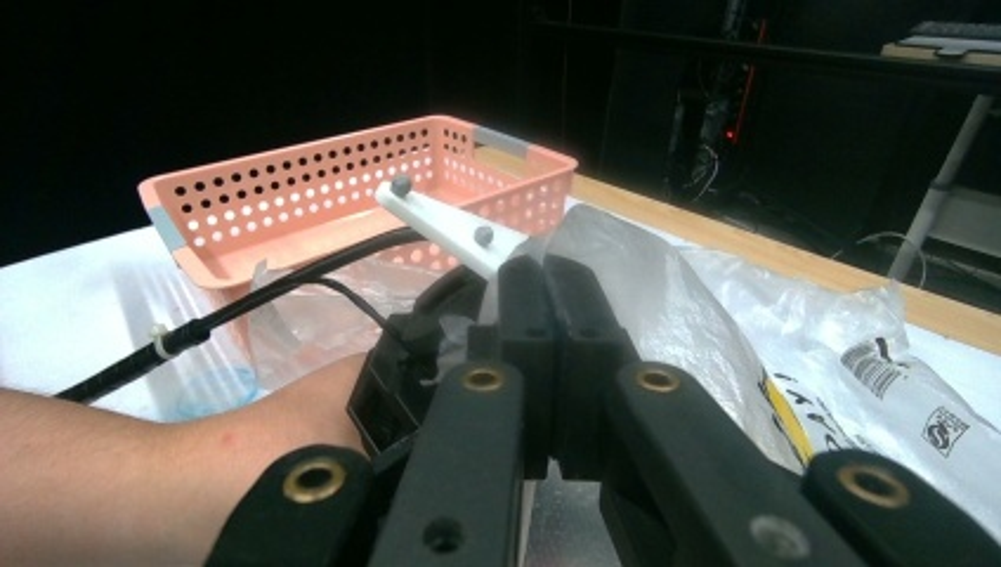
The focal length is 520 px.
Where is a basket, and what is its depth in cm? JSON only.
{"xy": [279, 206], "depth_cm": 47.6}
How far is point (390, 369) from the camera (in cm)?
16.6
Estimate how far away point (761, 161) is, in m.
1.79
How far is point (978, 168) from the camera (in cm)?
124.1
